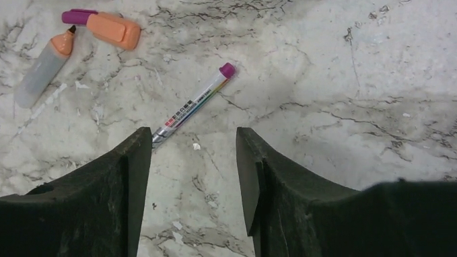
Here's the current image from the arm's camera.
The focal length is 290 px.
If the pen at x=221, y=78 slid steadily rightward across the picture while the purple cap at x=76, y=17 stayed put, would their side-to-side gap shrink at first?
no
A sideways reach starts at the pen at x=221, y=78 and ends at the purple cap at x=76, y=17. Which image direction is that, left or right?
left
